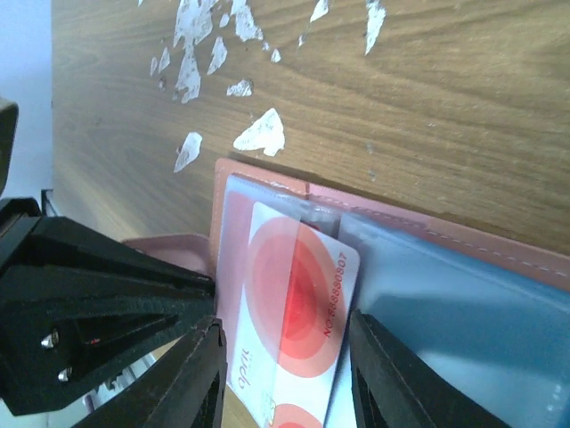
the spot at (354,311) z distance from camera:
9.6 cm
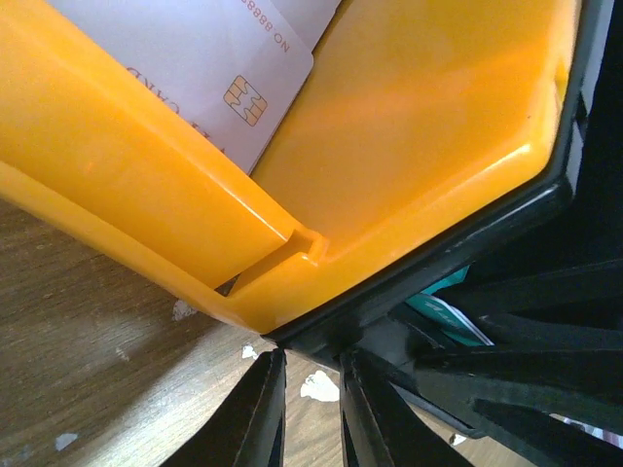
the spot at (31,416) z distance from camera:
8.1 cm
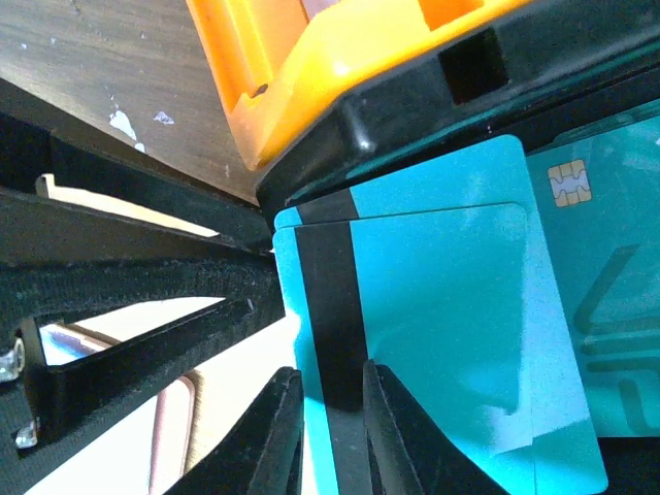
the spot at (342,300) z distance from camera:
8.9 cm
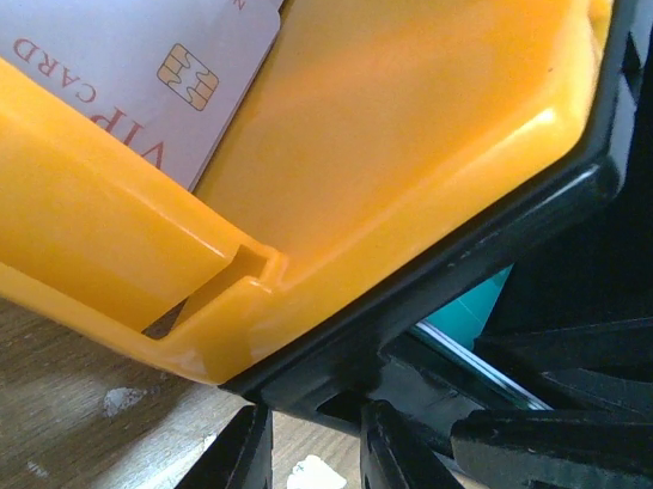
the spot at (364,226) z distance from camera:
6.0 cm
